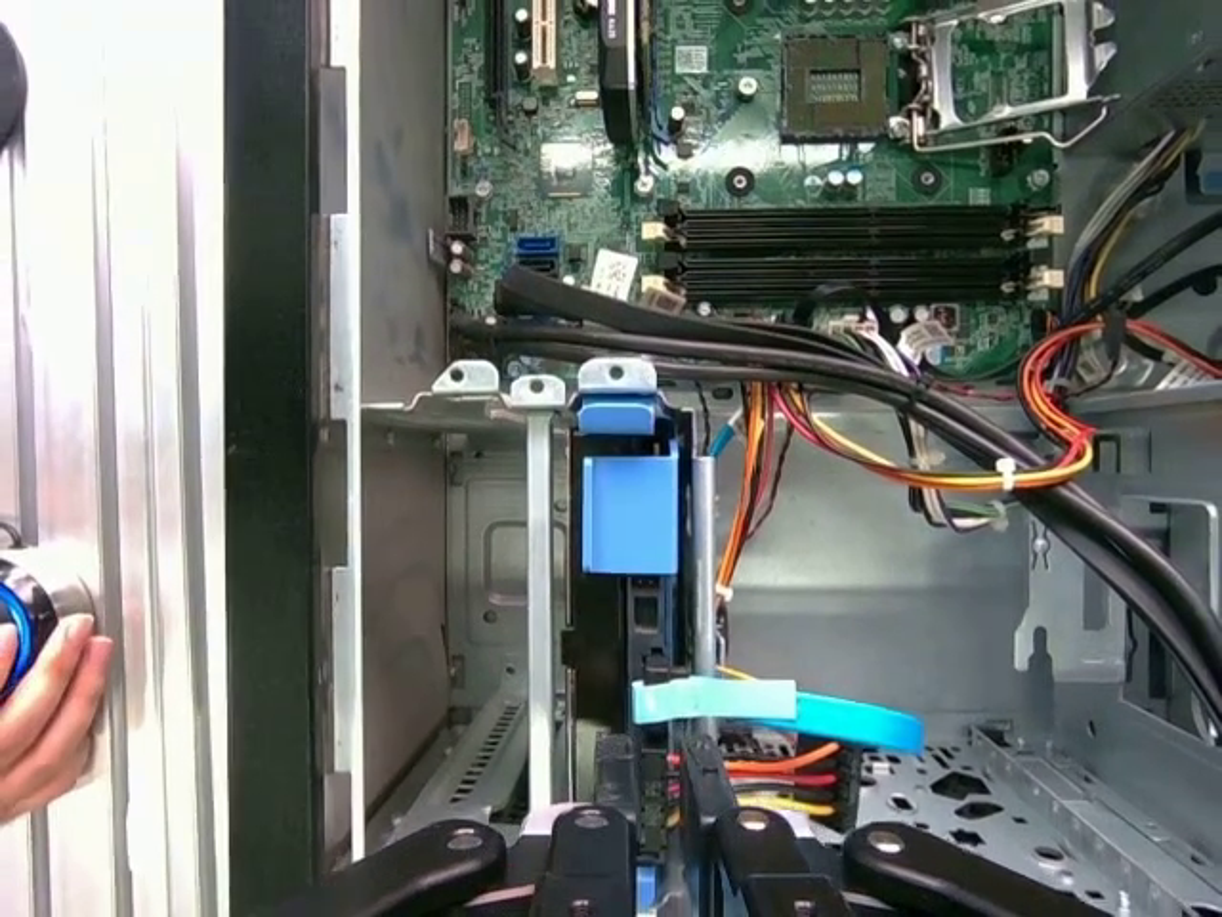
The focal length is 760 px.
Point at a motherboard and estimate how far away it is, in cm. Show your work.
Pixel: (707, 157)
Edges: (449, 175), (1056, 192)
Apparent size = √((1056 - 449)² + (192 - 175)²) = 607 px
Actual size ≈ 24.6 cm
Distance from the camera = focal length · actual size / apparent size = 760 · 24.6 / 607 = 30.8 cm
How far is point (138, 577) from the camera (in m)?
0.34
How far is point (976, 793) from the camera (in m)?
0.27
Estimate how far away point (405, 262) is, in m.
0.27
